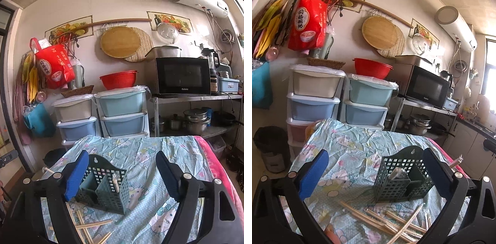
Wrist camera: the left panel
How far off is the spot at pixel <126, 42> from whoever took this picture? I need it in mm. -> 888 millimeters
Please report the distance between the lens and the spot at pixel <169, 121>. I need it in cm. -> 104.5 centimeters
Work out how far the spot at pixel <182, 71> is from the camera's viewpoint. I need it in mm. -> 635 millimeters
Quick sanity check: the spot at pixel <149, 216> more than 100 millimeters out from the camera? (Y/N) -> Y
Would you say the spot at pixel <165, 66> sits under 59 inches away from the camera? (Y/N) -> Y
